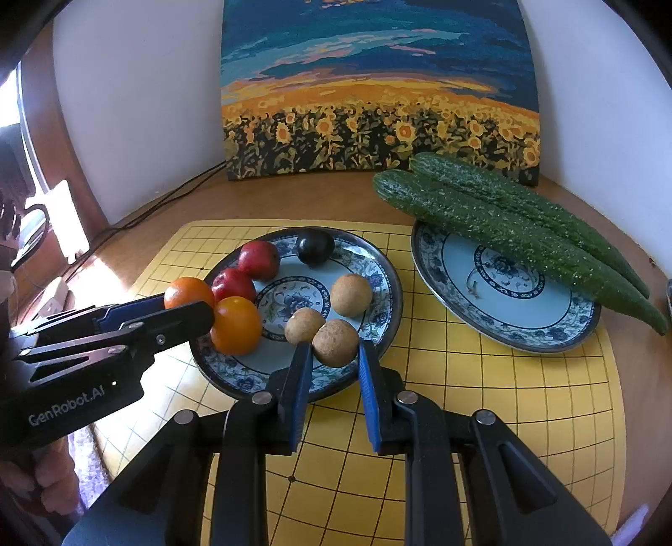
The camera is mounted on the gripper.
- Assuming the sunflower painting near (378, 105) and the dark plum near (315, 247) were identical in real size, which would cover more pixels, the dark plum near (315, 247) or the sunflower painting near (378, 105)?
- The dark plum.
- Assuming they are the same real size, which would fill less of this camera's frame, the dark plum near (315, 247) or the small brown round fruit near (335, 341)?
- The dark plum.
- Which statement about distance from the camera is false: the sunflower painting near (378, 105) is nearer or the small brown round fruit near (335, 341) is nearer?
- The sunflower painting is nearer.
